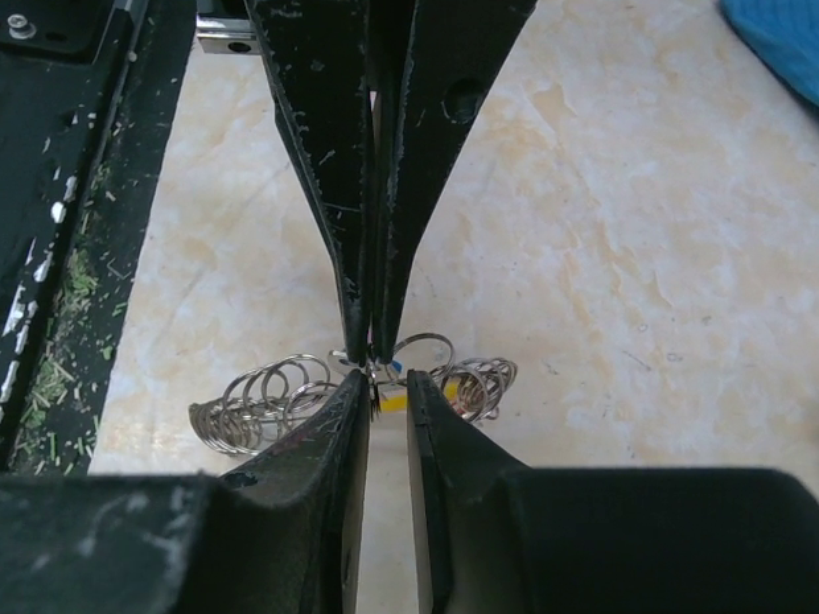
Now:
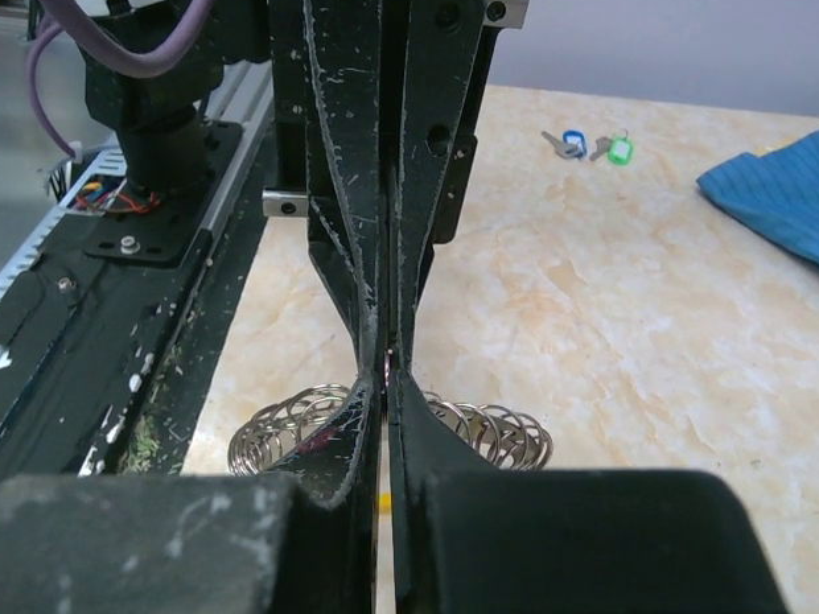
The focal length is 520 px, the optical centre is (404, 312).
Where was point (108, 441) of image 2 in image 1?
[37, 280]
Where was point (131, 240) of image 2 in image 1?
[22, 21]
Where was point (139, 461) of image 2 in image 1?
[77, 300]
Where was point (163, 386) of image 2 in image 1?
[93, 214]
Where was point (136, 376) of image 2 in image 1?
[59, 205]
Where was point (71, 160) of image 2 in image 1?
out of view
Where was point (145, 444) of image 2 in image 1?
[82, 281]
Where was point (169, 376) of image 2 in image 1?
[100, 203]
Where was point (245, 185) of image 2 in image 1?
out of view
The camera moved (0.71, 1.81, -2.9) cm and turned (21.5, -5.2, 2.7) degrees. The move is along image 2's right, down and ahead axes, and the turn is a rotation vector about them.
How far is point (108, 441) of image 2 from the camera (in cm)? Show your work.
In image 1: (37, 280)
Lens distortion: small
With the camera's turn undone = (37, 280) rotated by (-21.5, 5.2, -2.7) degrees = (90, 493)
Parallax in y = 493 - 441 = 52 px
Pixels from centre = 493 - 312 = 181 px
Depth = (focal length · move down - pixels from centre · move ahead) / parallax = (520 · 1.81 - 181 · (-2.9)) / 52 = (941.2 - (-524.9)) / 52 = 1466.1 / 52 = 28.2 cm
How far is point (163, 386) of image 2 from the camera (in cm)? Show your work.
In image 1: (93, 214)
Lens distortion: small
With the camera's turn undone = (93, 214) rotated by (-21.5, 5.2, -2.7) degrees = (153, 425)
Parallax in y = 425 - 386 = 39 px
Pixels from centre = 425 - 312 = 113 px
Depth = (focal length · move down - pixels from centre · move ahead) / parallax = (520 · 1.81 - 113 · (-2.9)) / 39 = (941.2 - (-327.7)) / 39 = 1268.9 / 39 = 32.5 cm
